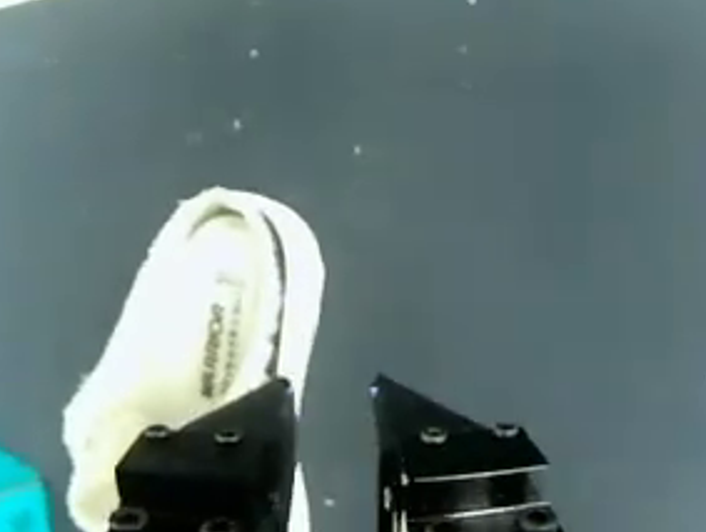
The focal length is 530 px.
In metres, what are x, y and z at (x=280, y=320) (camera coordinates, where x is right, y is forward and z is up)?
(-0.031, 0.226, -0.024)

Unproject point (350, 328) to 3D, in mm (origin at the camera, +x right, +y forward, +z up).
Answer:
(-1, 265, -32)

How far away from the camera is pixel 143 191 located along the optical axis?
29.7cm

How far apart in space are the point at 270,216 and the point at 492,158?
109 millimetres

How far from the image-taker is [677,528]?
0.220 meters

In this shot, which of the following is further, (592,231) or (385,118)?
(385,118)

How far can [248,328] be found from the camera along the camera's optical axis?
0.801ft

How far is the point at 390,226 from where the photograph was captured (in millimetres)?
259

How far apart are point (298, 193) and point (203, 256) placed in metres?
0.060

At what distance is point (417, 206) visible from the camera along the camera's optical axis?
0.255 meters

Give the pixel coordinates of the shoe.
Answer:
[215, 330]

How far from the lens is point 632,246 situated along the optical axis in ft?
0.749

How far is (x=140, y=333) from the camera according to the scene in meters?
0.227

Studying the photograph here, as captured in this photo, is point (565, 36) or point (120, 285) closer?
point (565, 36)

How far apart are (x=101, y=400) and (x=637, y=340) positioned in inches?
9.63

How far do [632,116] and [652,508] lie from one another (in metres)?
0.202

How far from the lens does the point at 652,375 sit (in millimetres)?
226

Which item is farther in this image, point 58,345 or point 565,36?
point 58,345
